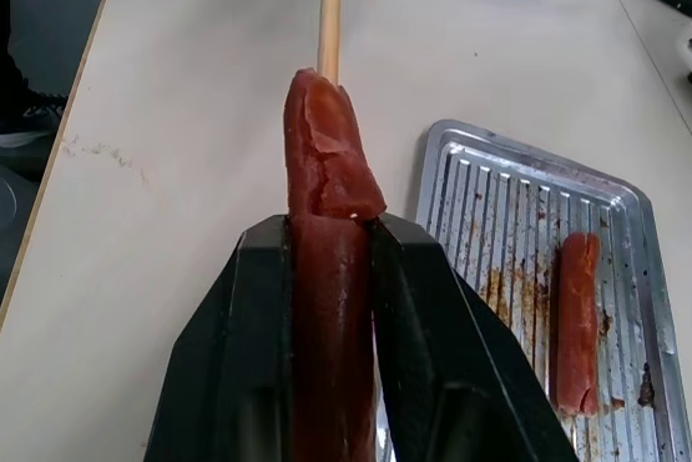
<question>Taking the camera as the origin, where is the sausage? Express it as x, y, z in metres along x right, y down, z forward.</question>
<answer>0.129, 0.086, 0.228</answer>
